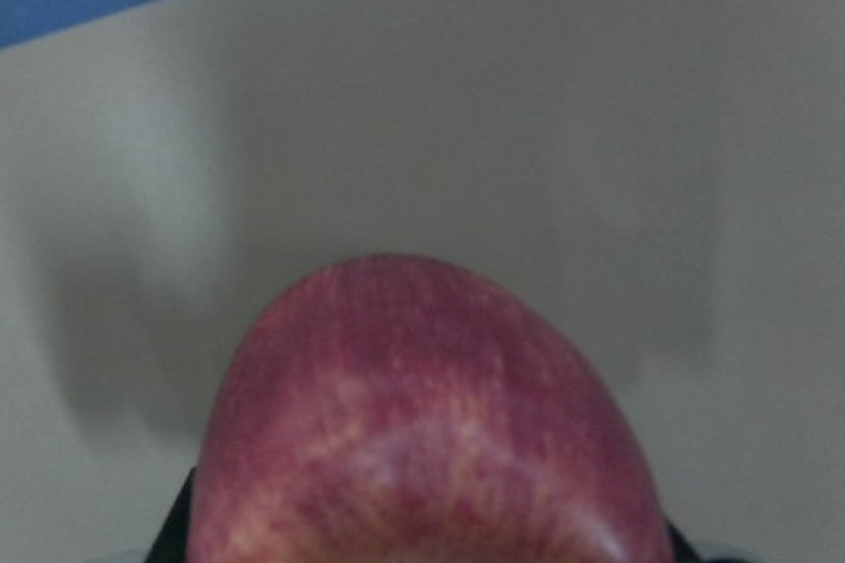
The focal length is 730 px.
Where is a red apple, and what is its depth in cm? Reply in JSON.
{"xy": [413, 445], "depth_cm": 11.1}
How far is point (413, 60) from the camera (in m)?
0.141
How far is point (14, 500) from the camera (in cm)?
16.1
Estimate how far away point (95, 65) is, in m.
0.141
